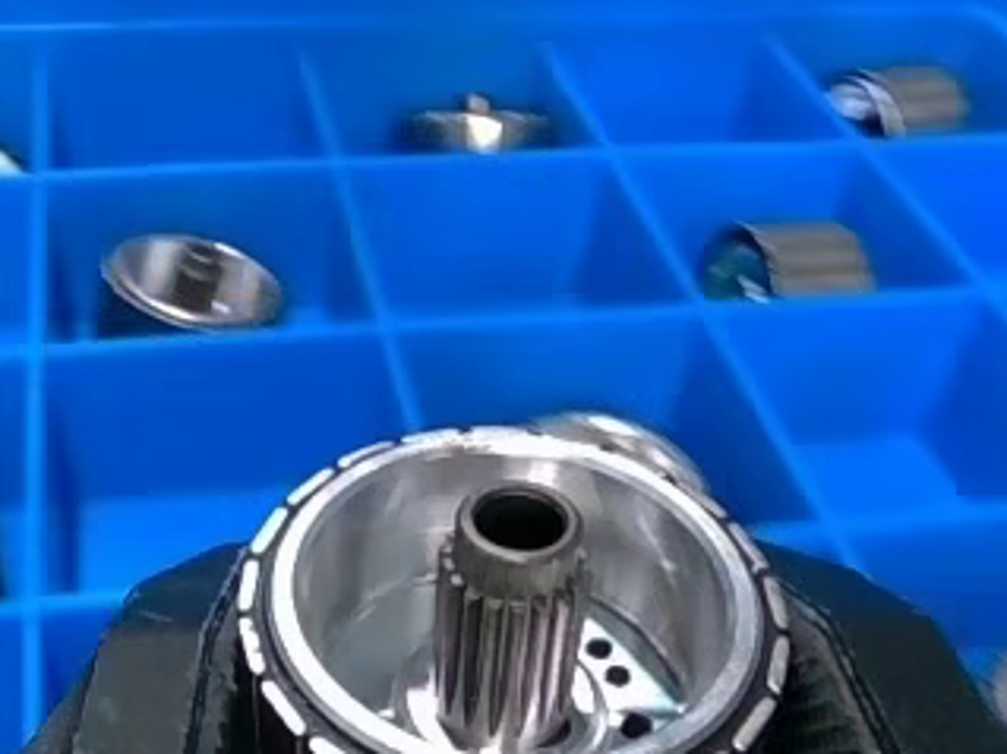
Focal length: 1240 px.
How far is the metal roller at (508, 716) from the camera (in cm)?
7.5
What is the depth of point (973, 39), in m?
0.285
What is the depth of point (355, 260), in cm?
21.7
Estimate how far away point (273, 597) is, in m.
0.082
